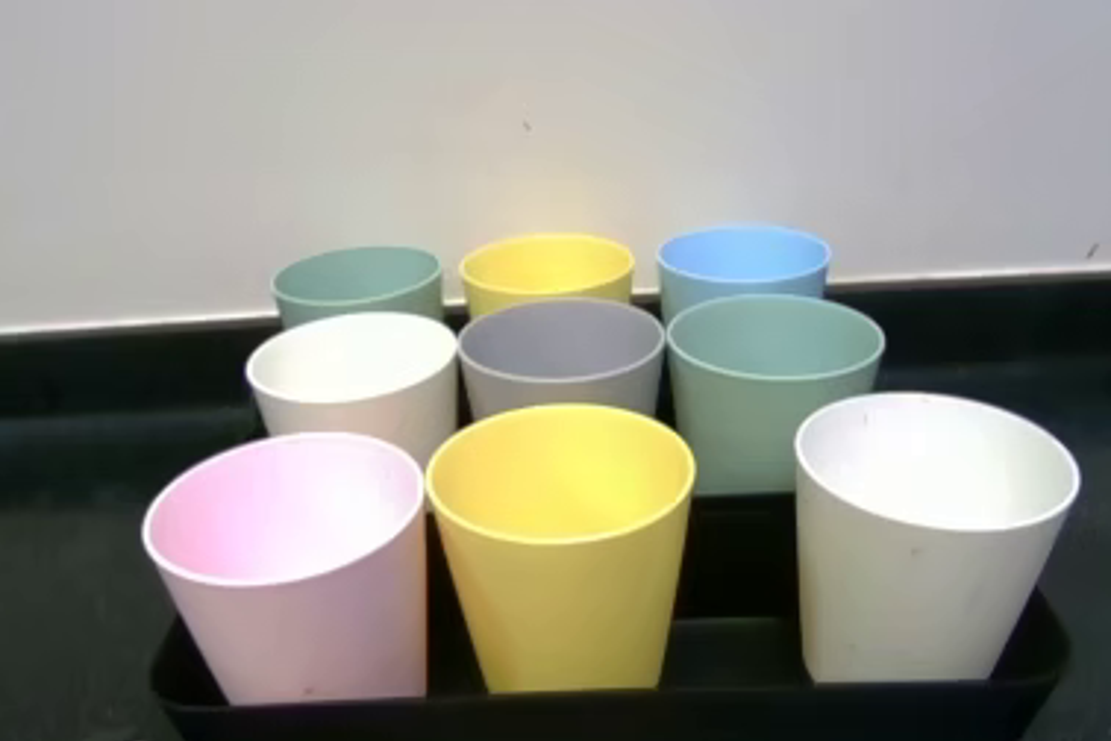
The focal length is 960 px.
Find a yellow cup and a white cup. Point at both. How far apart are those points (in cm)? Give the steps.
Yellow cup: pixel (559, 480), depth ≈ 30.8 cm
White cup: pixel (939, 480), depth ≈ 29.6 cm
Offset across the image ≈ 11.8 cm
Depth offset = 30.8 − 29.6 = 1.2 cm
Distance = √(offset across the image² + depth offset²) = √(11.8² + 1.2²) = 11.9 cm
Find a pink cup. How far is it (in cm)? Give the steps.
Position in the image: (283, 527)
Edge pixels: (278, 438), (291, 702)
Span in the image = √((291 − 278)² + (702 − 438)²) = 264 px
Physical span ≈ 7.9 cm
Depth = focal length × physical span ÷ span in the image = 960 × 7.9 ÷ 264 = 28.7 cm
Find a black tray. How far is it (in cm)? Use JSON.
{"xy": [736, 721], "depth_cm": 27.3}
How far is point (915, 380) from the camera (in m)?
0.511
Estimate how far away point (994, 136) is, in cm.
48.2
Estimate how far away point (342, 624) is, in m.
0.252
